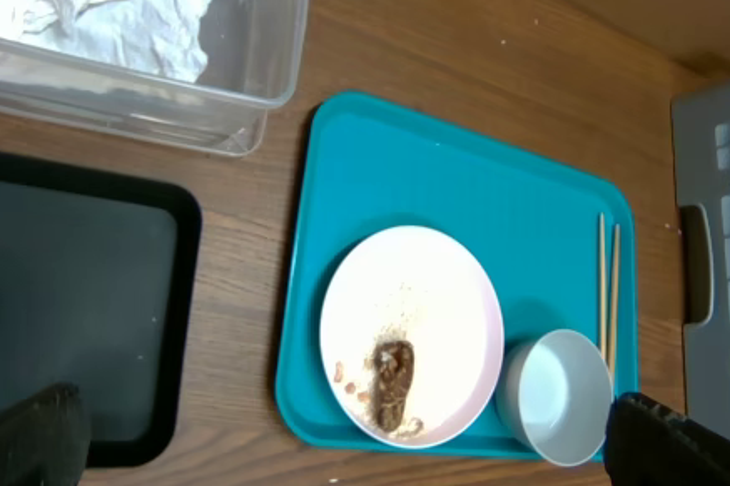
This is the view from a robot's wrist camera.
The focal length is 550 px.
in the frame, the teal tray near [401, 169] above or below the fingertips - above
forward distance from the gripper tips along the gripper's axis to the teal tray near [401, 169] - 0.42 meters
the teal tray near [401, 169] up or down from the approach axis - down
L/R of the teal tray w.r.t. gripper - right
